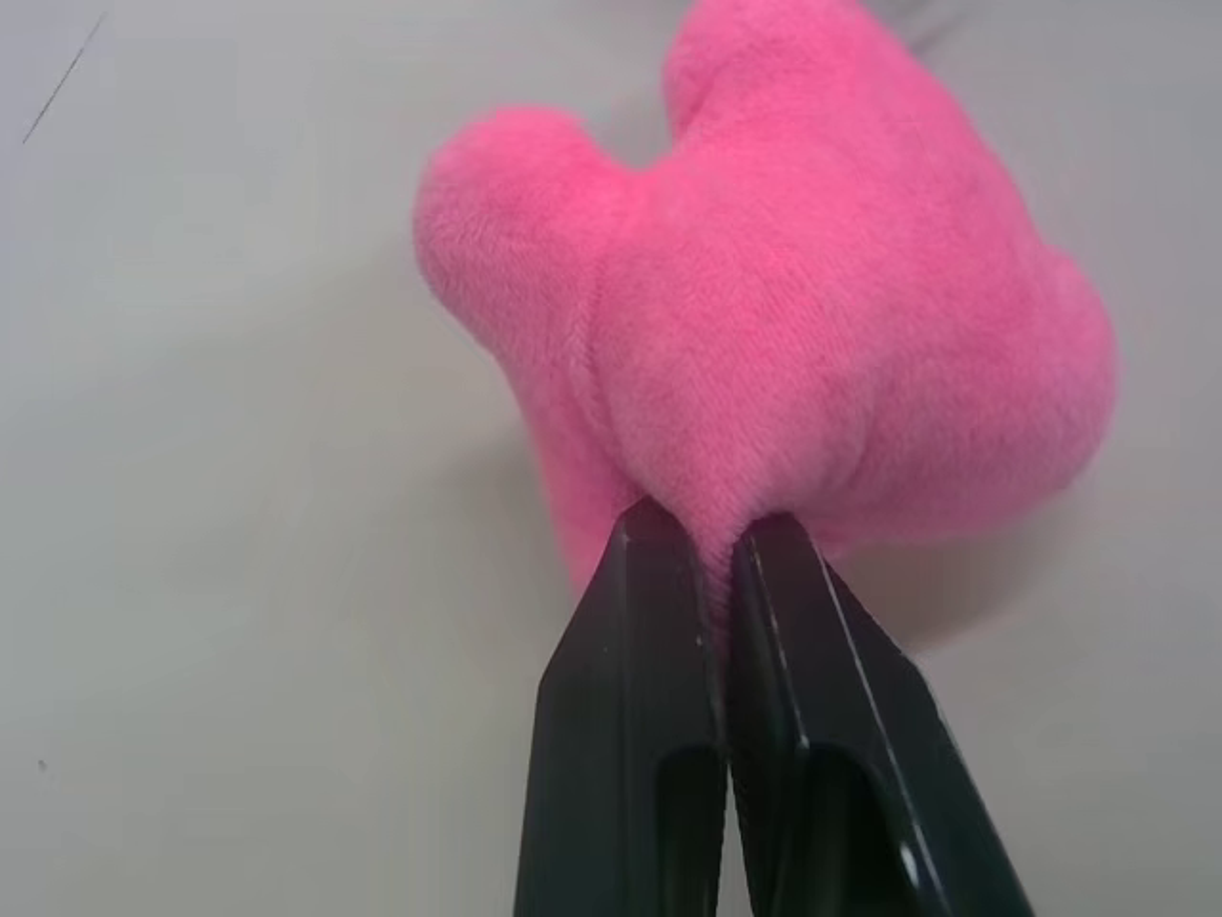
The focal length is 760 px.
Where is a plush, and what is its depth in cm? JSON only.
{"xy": [812, 316], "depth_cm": 8.2}
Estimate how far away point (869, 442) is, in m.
0.089
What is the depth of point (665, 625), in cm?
6.5
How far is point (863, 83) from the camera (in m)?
0.106
